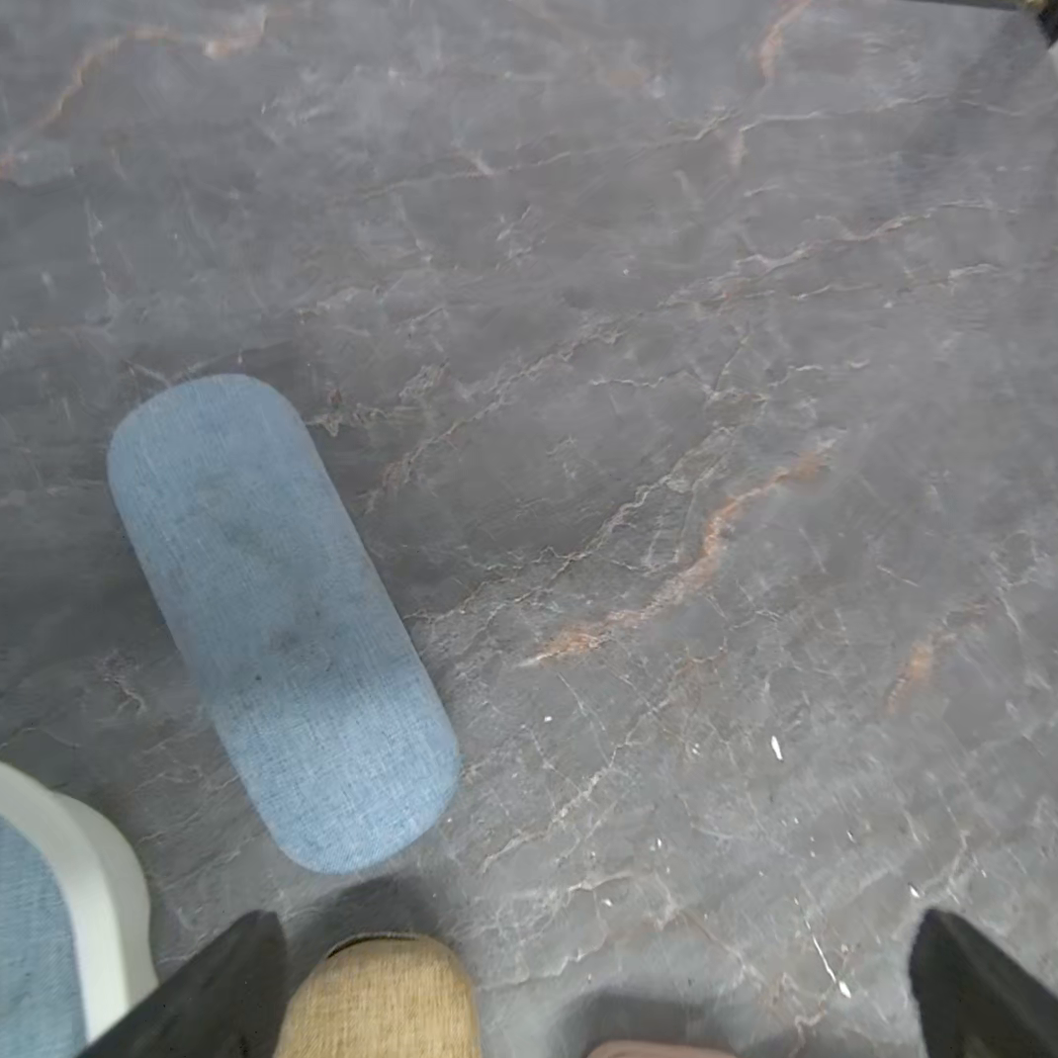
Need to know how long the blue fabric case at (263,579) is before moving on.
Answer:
0.158 m
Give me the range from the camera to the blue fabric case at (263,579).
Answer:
0.205 m
